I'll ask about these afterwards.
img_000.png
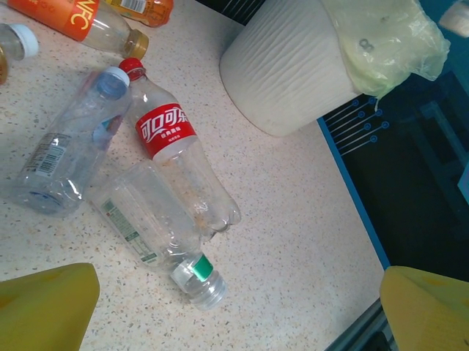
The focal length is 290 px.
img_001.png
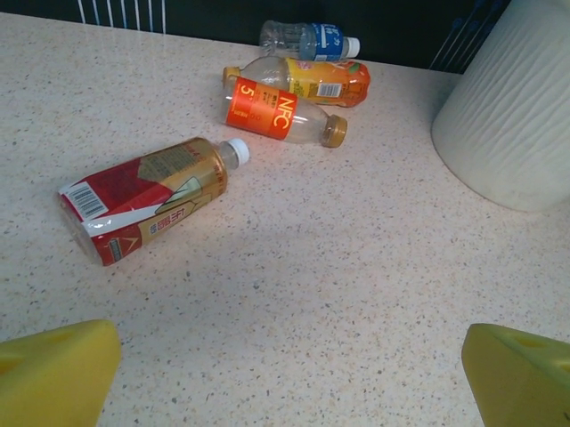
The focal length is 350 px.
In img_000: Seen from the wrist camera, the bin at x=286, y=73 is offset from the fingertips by seven centimetres right.
